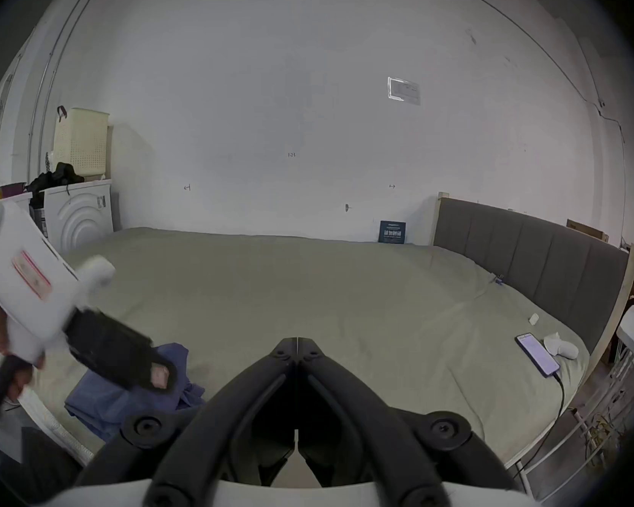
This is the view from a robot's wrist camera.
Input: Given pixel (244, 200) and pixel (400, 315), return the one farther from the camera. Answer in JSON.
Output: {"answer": "pixel (244, 200)"}
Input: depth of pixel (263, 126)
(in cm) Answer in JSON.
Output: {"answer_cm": 105.6}
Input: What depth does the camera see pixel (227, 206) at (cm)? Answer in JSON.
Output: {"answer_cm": 118.2}
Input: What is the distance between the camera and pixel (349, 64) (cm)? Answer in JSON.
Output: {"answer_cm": 96.1}
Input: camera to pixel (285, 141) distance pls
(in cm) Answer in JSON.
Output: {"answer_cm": 109.5}
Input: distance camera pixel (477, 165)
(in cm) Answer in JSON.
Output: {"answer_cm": 121.2}
